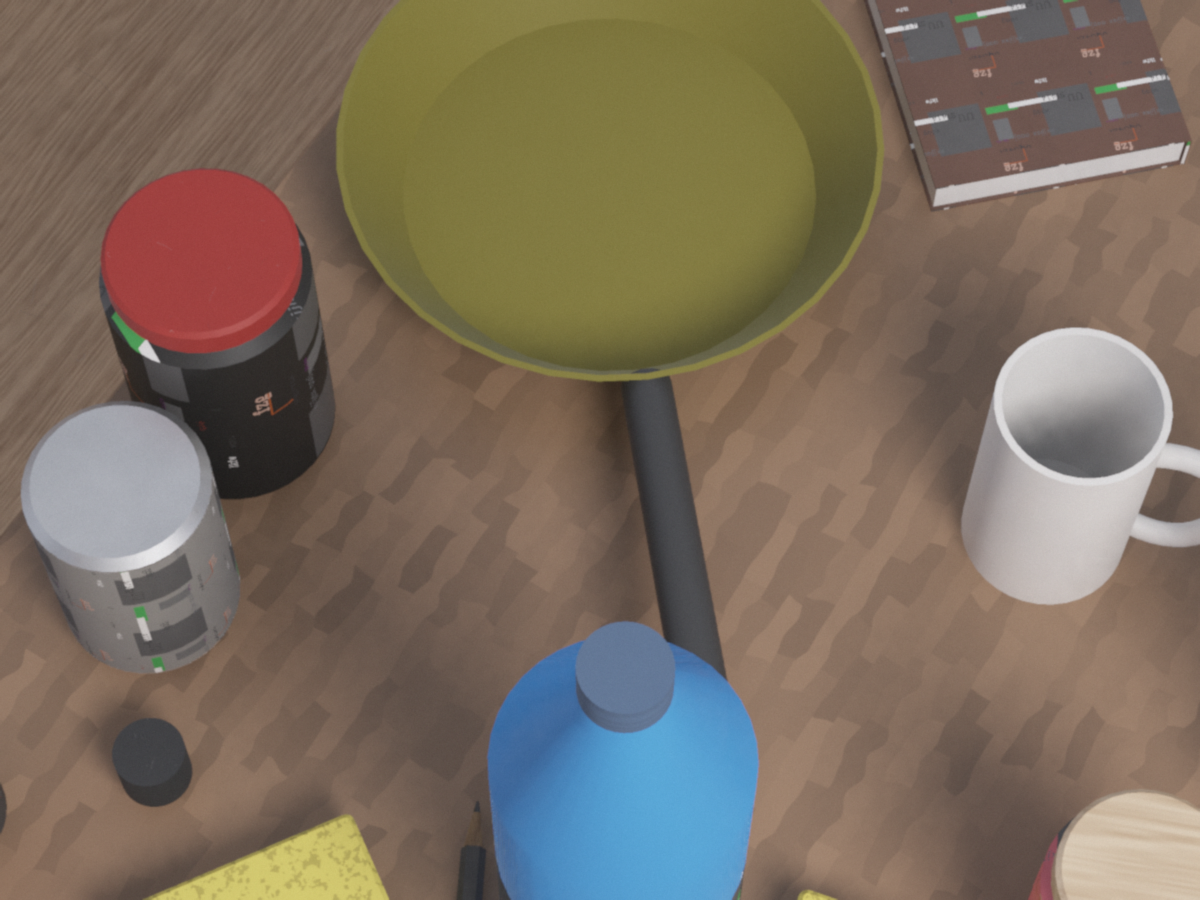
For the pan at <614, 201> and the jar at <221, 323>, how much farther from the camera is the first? about 0.19 meters
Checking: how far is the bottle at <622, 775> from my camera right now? about 0.90 meters
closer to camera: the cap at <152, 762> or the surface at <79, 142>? the cap at <152, 762>
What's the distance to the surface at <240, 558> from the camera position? about 1.23 meters
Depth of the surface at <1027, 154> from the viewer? about 1.30 meters
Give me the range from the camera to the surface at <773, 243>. about 1.30 meters
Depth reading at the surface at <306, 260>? about 1.15 meters
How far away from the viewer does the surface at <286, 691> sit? about 1.20 meters
